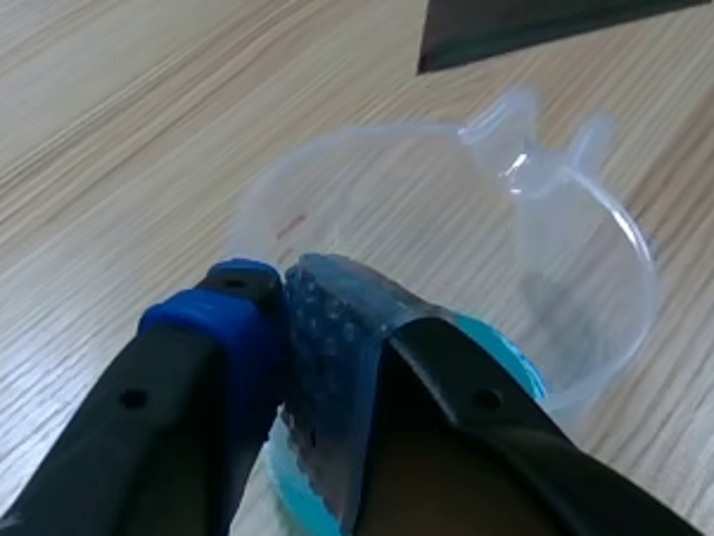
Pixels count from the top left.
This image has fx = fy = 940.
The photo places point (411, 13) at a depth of 445 mm.
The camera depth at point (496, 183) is 250 mm.
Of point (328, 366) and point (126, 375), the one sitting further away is point (328, 366).
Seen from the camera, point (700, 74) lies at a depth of 420 mm.
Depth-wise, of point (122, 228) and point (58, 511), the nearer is point (58, 511).
